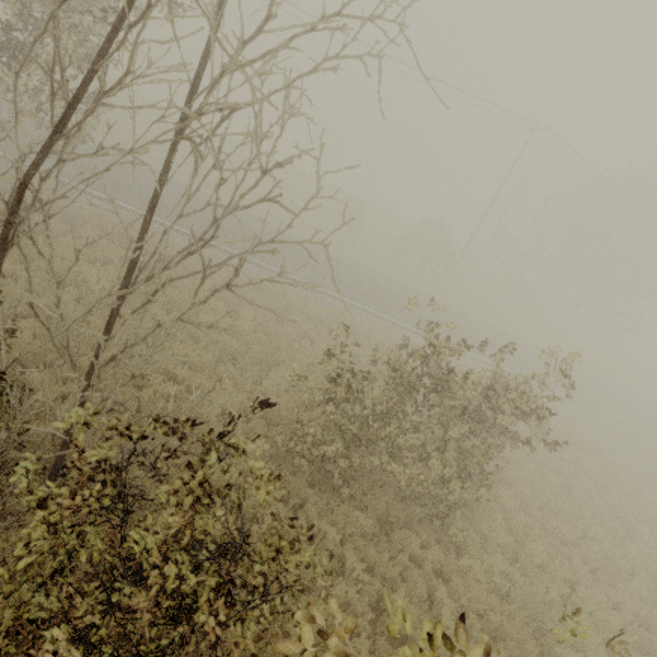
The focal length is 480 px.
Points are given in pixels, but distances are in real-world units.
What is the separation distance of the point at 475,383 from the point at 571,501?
8675mm

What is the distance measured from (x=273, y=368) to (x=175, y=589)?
10.0 meters

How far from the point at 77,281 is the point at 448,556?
37.8ft

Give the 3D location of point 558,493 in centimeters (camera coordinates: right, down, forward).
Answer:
(732, 523, 1513)

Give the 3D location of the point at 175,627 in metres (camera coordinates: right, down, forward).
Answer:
(-1.24, 2.44, 4.00)

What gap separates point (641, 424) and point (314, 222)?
2228 centimetres

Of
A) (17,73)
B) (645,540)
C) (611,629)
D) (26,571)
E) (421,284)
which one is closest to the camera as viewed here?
(17,73)

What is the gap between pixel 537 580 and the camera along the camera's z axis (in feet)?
35.9

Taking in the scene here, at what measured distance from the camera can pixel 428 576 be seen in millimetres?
9884

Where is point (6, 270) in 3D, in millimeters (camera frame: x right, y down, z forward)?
(-7944, -1447, 12207)

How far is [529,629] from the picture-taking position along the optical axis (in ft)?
31.4

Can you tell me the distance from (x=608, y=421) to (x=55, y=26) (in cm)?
2750

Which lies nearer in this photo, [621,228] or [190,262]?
[190,262]

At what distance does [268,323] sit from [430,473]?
781cm

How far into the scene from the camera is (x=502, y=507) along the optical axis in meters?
13.1

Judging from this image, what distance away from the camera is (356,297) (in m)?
22.3

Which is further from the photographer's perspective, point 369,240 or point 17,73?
point 369,240

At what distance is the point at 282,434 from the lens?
11.6 metres

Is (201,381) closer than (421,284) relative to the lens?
Yes

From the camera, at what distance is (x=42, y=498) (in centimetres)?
366

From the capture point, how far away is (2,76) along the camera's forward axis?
32.5 ft

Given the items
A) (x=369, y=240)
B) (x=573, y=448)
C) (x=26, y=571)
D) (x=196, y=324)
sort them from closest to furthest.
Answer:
(x=26, y=571)
(x=196, y=324)
(x=573, y=448)
(x=369, y=240)
